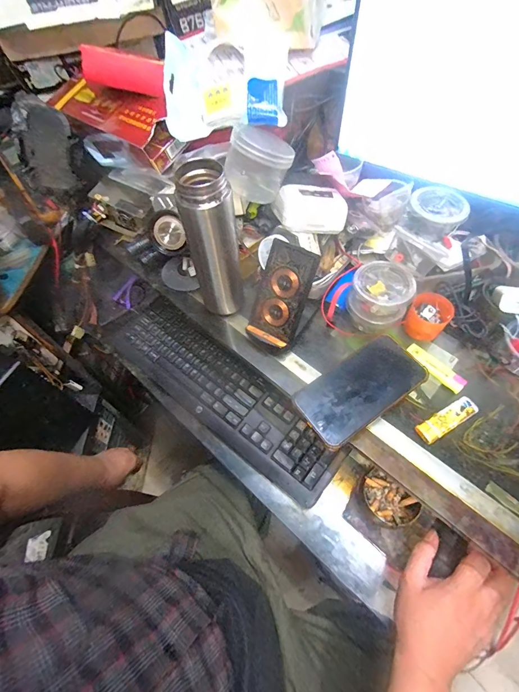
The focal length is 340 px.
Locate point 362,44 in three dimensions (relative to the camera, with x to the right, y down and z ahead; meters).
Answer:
(0.133, -0.390, 0.433)

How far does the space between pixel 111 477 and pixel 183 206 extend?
532 mm

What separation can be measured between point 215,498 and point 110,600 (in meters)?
0.283

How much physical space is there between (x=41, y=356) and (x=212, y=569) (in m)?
0.512

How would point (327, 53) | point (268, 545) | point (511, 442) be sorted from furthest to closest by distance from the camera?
point (268, 545) > point (327, 53) > point (511, 442)

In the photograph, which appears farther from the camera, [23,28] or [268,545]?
[268,545]

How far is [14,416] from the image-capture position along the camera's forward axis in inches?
24.48

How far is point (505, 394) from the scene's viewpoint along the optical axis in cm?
50.3

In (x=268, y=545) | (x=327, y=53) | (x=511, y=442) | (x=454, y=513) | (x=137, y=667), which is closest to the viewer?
(x=137, y=667)

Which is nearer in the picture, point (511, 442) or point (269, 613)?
point (511, 442)

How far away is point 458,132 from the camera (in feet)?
1.722

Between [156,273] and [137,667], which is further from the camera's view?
[156,273]

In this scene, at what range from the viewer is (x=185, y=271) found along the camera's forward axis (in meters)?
0.552

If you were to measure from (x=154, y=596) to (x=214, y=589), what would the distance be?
132 millimetres

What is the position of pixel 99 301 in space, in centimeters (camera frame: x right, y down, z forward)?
(-33.2, -9.1, 69.7)

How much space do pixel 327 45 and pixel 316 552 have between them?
0.738m

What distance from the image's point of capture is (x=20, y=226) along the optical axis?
61.5 cm

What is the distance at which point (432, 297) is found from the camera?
46.8 cm

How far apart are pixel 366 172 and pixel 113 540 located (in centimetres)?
69.0

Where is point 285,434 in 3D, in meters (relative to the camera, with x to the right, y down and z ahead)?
(0.040, 0.138, 0.524)

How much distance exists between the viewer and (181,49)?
482mm

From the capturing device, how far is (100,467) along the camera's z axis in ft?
2.027

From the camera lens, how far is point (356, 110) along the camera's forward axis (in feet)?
1.640
